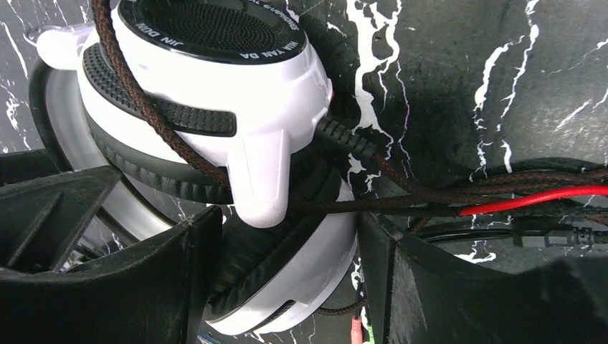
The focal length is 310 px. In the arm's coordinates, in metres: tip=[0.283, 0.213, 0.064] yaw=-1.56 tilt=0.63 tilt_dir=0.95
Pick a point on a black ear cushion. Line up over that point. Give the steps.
Black ear cushion: at (256, 250)
Spot straight below the gripper: (288, 211)
Gap right in the picture ≈ 0.008 m (measured in the arm's xy plane; from this camera angle, the point appears left of the landing spot)
Gap up in the picture ≈ 0.009 m (measured in the arm's xy plane; from this camera angle, the point appears below the landing spot)
Picture right, in the arm's axes = (cos(yaw), sin(yaw)) = (cos(-1.56), sin(-1.56)) = (0.011, -1.000)
Picture up, in the arm's axes = (-sin(yaw), cos(yaw)) = (1.000, 0.011)
Move = gap right × picture right + gap up × picture up = 0.008 × (0.011, -1.000) + 0.009 × (1.000, 0.011) = (0.009, -0.008) m
Target = tip + move = (0.283, 0.213) + (0.009, -0.008) = (0.292, 0.205) m
Length of the move = √(0.009² + (-0.008)²) = 0.012 m
Lined up before the move (within 0.02 m)? 0.012 < 0.02, so yes
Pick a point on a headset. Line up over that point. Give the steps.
Headset: at (222, 57)
Spot straight below the gripper: (288, 211)
Gap right in the picture ≈ -0.014 m
Gap up in the picture ≈ 0.072 m
Picture right, in the arm's axes = (cos(yaw), sin(yaw)) = (cos(-1.56), sin(-1.56)) = (0.011, -1.000)
Picture up, in the arm's axes = (-sin(yaw), cos(yaw)) = (1.000, 0.011)
Move = gap right × picture right + gap up × picture up = -0.014 × (0.011, -1.000) + 0.072 × (1.000, 0.011) = (0.072, 0.015) m
Target = tip + move = (0.283, 0.213) + (0.072, 0.015) = (0.355, 0.228) m
Length of the move = √(0.072² + 0.015²) = 0.074 m
Lined up before the move (within 0.02 m)? 0.074 ≥ 0.02, so no
